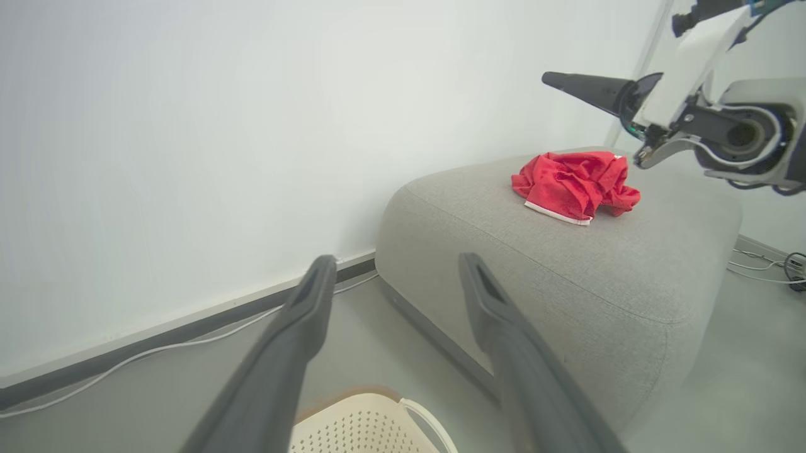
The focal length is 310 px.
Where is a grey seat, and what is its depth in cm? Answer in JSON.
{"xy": [567, 270], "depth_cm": 42.7}
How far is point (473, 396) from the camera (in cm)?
61.1
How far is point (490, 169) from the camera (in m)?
0.712
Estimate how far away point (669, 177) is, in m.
0.833
